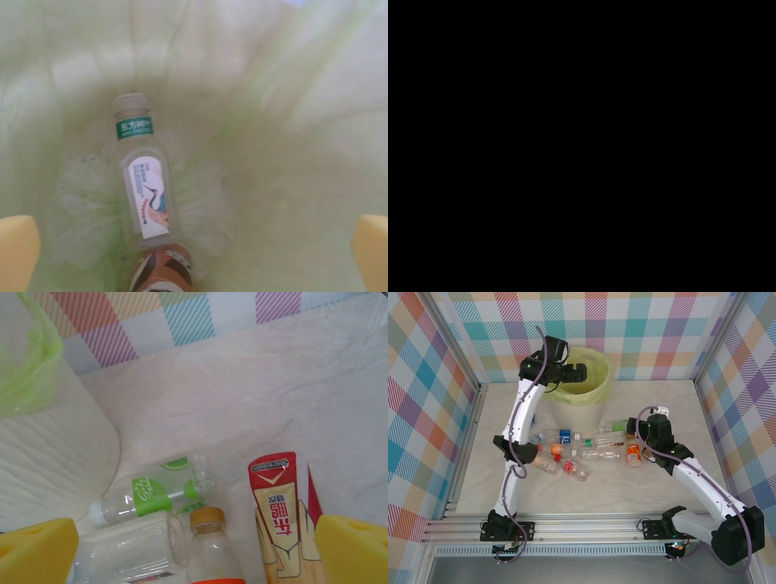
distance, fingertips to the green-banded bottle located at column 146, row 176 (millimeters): 240
